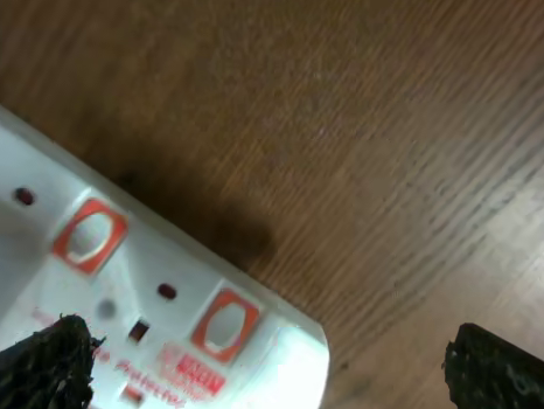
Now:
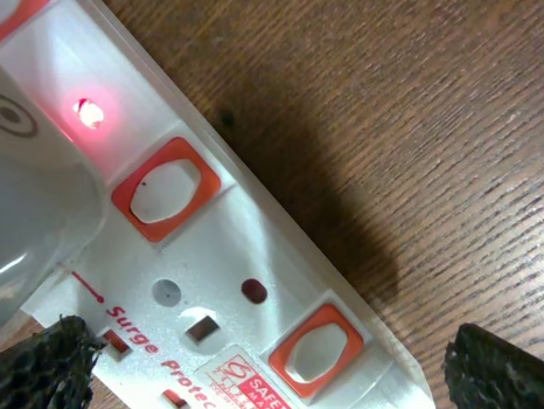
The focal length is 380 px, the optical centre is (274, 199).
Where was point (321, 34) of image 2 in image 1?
[179, 108]
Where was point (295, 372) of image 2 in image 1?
[213, 344]
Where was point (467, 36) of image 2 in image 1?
[274, 87]
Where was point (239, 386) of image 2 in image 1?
[176, 367]
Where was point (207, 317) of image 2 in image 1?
[139, 319]
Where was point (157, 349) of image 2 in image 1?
[110, 356]
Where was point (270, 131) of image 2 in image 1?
[162, 180]
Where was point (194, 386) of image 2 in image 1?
[144, 376]
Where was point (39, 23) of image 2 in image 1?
out of view
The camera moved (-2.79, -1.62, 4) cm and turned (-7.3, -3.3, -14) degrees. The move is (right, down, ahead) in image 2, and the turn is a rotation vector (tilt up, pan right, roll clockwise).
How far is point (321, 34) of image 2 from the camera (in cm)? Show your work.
Same point in image 1: (179, 108)
Lens distortion: small
Corrected for the turn = (179, 108) rotated by (7.3, 3.3, 14) degrees = (230, 38)
Disparity in x = 230 − 321 = -91 px
Pixels from centre = 230 − 274 = -44 px
Depth = (focal length × move right − pixels from centre × move ahead) ÷ disparity = (380 × (-2.79) − (-44) × 4) ÷ (-91) = (-1060.2 − (-176)) ÷ (-91) = -884.2 ÷ (-91) = 9.7 cm
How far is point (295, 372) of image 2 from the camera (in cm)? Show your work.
Same point in image 1: (213, 344)
Lens distortion: small
Corrected for the turn = (213, 344) rotated by (7.3, 3.3, 14) degrees = (211, 275)
Disparity in y = 275 − 372 = -97 px
Pixels from centre = 275 − 199 = 76 px
Depth = (focal length × move down − pixels from centre × move ahead) ÷ disparity = (380 × (-1.62) − 76 × 4) ÷ (-97) = (-615.6 − 304) ÷ (-97) = -919.6 ÷ (-97) = 9.5 cm
